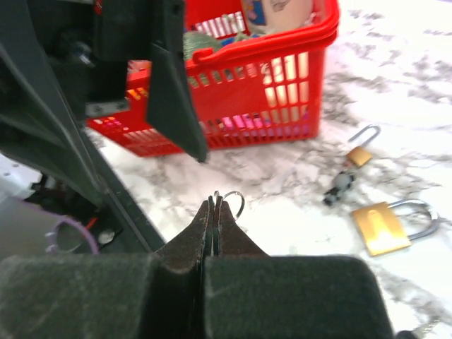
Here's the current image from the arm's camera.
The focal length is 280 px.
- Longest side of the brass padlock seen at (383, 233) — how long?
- 10.7 centimetres.
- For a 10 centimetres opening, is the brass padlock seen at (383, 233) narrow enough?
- Yep.
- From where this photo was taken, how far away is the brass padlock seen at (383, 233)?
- 37.1 centimetres.
